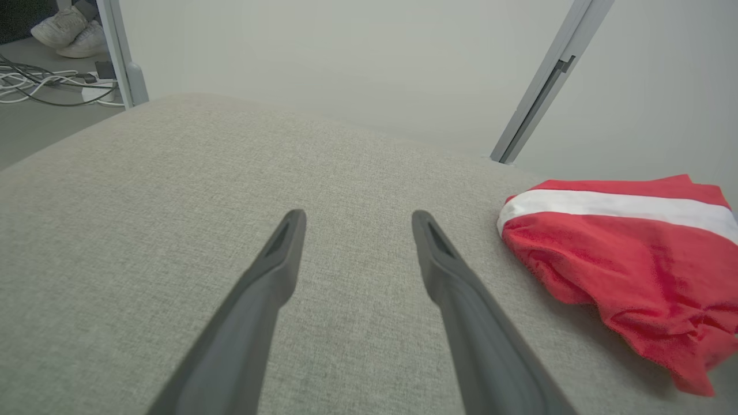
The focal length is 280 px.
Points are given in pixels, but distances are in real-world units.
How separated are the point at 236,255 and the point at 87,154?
205 mm

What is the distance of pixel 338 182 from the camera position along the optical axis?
288 millimetres

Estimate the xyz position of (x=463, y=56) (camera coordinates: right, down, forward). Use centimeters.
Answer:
(19.9, -29.8, 59.1)

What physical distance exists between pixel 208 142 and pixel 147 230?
0.132m

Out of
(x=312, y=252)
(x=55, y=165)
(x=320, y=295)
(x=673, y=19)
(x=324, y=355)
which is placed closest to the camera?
(x=324, y=355)

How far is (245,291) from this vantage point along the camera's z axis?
2.76 inches

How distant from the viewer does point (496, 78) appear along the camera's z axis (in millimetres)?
605

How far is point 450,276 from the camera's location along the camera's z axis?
72mm

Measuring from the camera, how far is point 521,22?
0.541 metres

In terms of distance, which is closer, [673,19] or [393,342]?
[393,342]

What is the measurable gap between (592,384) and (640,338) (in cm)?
4.4

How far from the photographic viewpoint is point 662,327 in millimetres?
167

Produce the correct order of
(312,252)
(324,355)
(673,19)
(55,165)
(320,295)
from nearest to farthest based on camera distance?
(324,355) → (320,295) → (312,252) → (55,165) → (673,19)

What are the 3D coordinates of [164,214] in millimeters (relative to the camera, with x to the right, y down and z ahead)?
(-161, 14, 220)

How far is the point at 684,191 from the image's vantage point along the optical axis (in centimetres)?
22.7

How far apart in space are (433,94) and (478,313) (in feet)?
2.142

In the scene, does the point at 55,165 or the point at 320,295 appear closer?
the point at 320,295

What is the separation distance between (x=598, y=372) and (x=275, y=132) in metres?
0.379

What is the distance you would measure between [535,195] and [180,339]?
0.931 feet

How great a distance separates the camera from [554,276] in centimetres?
21.2

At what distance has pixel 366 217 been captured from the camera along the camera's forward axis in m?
0.255

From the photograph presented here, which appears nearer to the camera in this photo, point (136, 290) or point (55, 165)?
point (136, 290)

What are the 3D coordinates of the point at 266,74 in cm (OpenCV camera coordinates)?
(-24.9, -30.1, 68.9)
